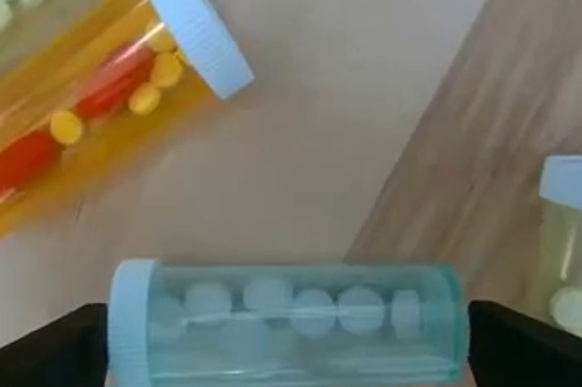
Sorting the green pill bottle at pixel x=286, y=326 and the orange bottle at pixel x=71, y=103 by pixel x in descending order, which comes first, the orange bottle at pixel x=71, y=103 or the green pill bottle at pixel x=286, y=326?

the green pill bottle

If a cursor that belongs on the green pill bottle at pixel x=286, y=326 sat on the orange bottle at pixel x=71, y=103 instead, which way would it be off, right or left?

left

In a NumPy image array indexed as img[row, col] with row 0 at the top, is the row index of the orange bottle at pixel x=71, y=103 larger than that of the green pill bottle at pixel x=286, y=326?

no

